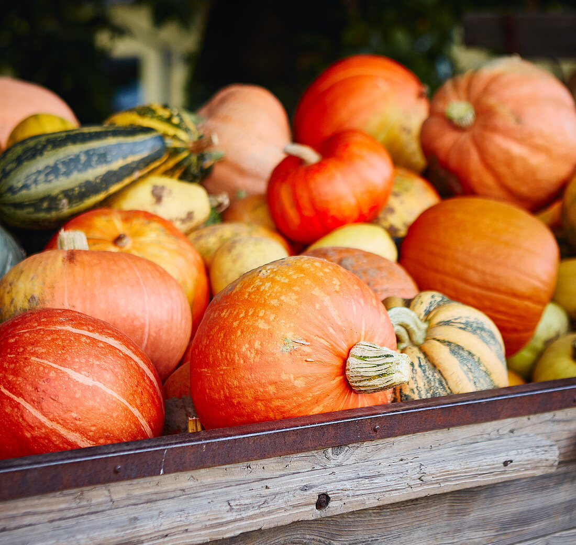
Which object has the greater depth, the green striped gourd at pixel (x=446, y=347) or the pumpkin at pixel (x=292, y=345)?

green striped gourd

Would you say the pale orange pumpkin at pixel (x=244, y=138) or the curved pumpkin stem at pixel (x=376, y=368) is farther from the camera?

pale orange pumpkin

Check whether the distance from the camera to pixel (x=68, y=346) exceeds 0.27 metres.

Yes.

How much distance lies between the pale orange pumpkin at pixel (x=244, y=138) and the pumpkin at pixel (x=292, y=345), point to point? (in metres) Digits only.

0.632

